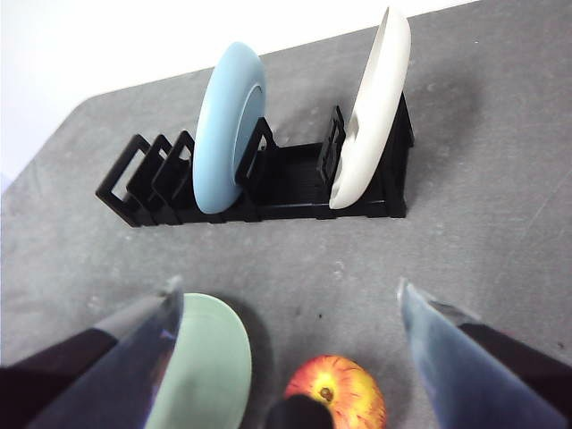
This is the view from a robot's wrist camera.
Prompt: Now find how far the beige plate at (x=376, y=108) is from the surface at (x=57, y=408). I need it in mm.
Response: about 286 millimeters

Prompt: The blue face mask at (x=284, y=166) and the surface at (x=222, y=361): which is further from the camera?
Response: not in frame

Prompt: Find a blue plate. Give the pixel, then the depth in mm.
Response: (x=228, y=124), 392 millimeters

